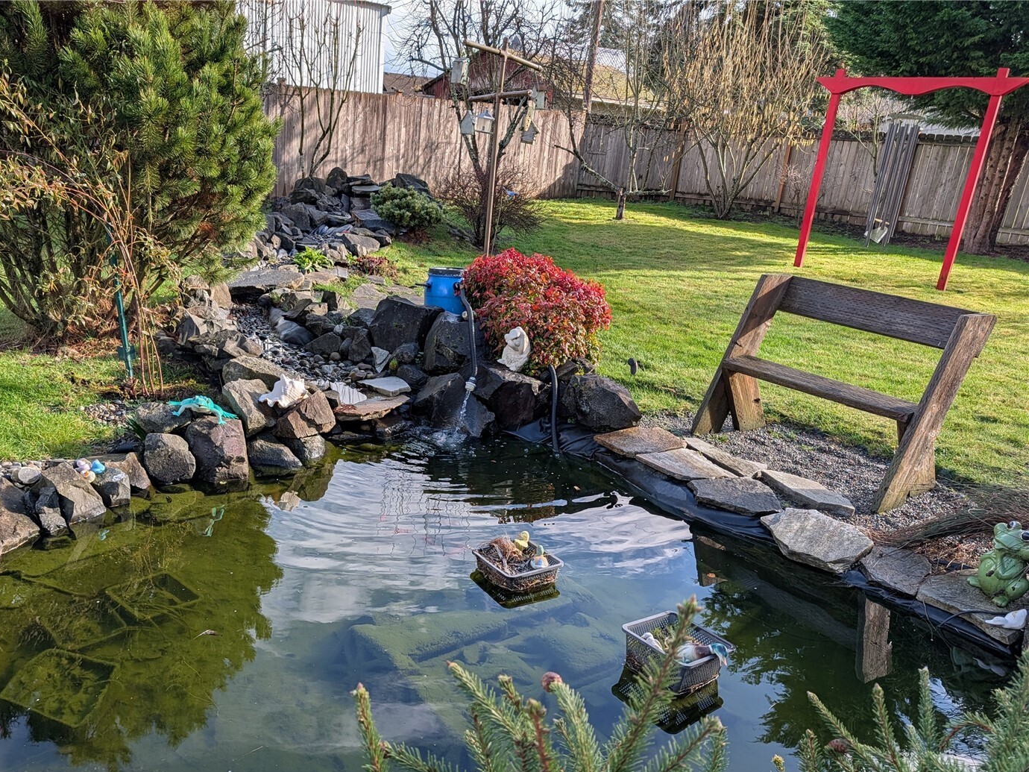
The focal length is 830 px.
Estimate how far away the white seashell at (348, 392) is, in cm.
452.0
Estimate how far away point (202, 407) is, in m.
4.096
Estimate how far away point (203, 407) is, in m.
4.096
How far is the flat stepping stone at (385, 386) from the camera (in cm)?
541.5
